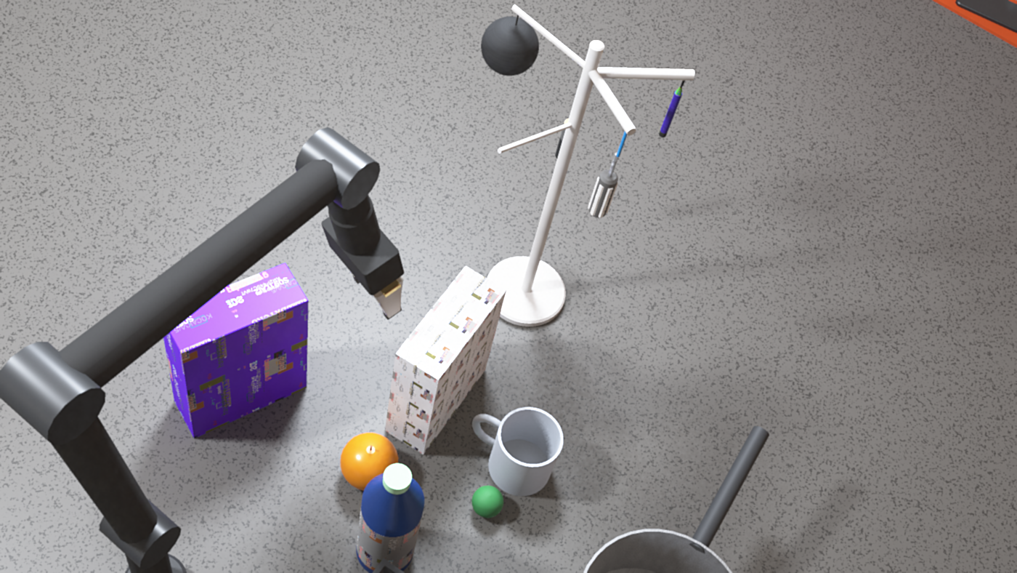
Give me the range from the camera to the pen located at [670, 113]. 1.38 m
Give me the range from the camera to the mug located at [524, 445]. 1.54 m
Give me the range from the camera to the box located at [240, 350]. 1.38 m
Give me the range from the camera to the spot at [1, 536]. 1.38 m
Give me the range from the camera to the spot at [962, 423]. 1.67 m
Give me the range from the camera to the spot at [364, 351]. 1.59 m
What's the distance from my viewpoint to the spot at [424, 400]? 1.41 m
